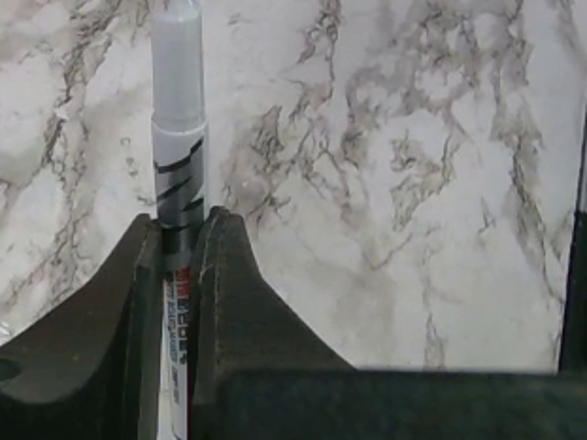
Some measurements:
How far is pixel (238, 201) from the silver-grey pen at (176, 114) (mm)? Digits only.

281

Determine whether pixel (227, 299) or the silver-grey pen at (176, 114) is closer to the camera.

pixel (227, 299)

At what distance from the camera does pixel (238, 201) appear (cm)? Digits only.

40.2

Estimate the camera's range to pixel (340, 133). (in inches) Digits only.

17.8

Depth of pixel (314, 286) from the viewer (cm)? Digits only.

39.8

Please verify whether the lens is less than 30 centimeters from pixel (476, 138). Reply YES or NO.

NO

